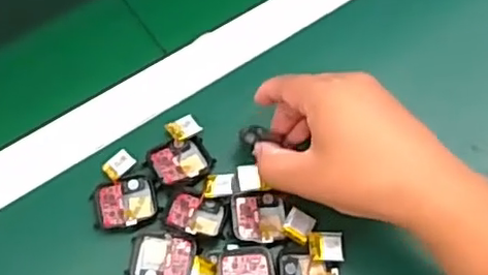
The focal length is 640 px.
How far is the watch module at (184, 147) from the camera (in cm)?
47.5
